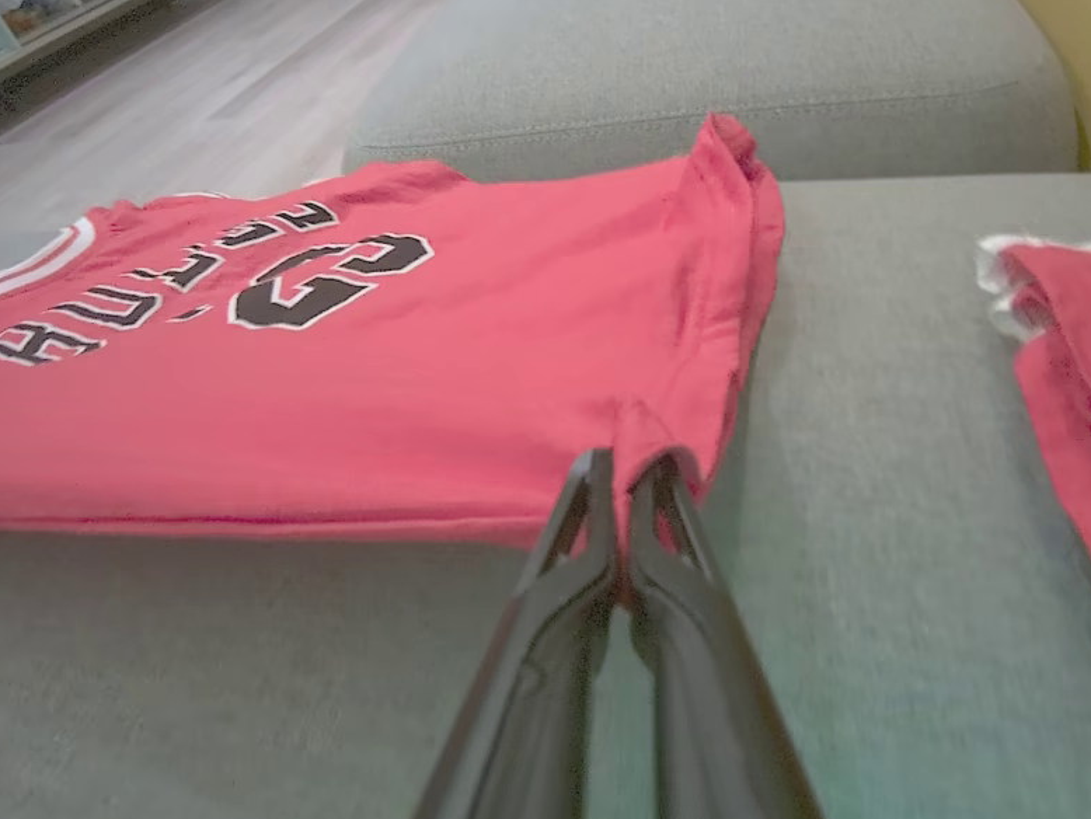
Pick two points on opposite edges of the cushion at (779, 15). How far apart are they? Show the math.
Actual size ~ 49.2 cm
Edges: (436, 17), (1025, 14)
Apparent size = sqrt((1025 - 436)**2 + (17 - 14)**2) = 589 px
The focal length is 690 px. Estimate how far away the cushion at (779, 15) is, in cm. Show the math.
Depth = focal length * actual size / apparent size = 690 * 49.2 / 589 = 57.6 cm
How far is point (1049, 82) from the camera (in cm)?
44.7
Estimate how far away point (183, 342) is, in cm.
21.7
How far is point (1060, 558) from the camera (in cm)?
16.1
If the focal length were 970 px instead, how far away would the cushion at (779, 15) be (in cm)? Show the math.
Depth = focal length * actual size / apparent size = 970 * 49.2 / 589 = 81.0 cm
